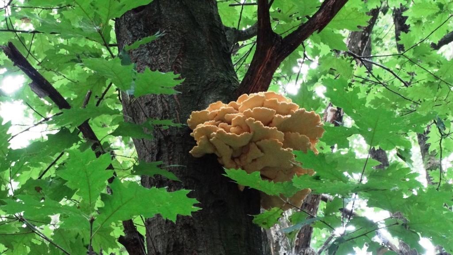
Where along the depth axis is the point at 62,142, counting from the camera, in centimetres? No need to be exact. Approximately 103 cm.
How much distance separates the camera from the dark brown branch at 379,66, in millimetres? Estimated at 1922 mm.
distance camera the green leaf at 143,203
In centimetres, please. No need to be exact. About 82 cm.
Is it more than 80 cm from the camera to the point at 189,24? yep
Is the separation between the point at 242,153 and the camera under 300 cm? yep
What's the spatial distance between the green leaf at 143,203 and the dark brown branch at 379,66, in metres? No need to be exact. Around 1.34 m, point to point.
